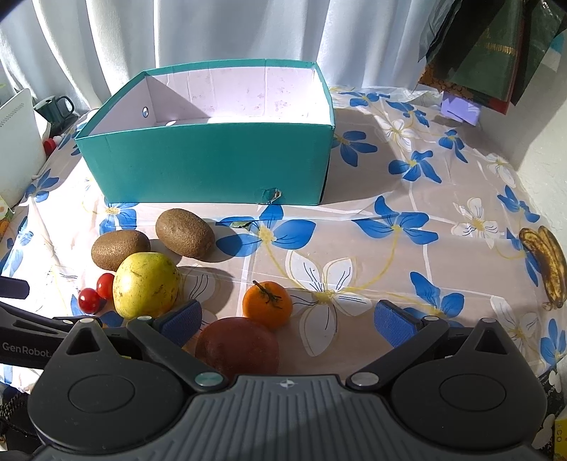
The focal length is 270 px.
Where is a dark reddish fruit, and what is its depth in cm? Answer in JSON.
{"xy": [237, 346], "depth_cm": 16.0}
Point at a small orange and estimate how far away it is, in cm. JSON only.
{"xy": [268, 303], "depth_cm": 20.1}
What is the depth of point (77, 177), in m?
0.33
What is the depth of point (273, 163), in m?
0.26
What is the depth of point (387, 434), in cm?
3.7
